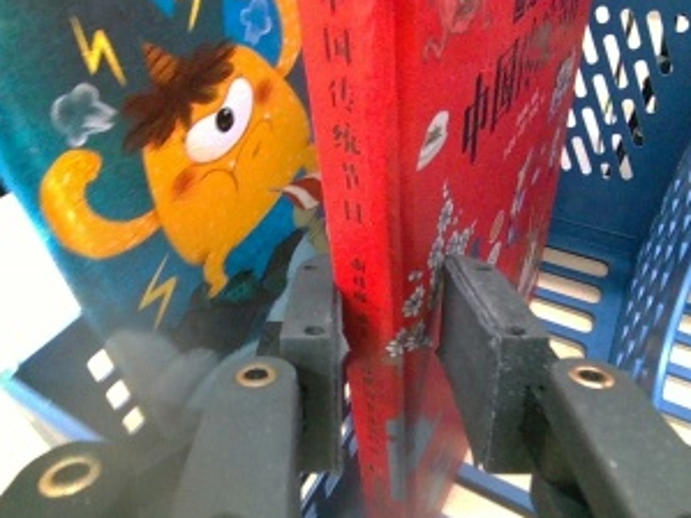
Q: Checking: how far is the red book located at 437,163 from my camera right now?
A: ~8.7 cm
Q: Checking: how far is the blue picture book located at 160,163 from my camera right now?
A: ~16.5 cm
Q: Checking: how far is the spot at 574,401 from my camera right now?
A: ~6.3 cm
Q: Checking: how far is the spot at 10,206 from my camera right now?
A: ~38.2 cm
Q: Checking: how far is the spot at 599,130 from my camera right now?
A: ~26.7 cm
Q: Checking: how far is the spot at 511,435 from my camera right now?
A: ~7.8 cm
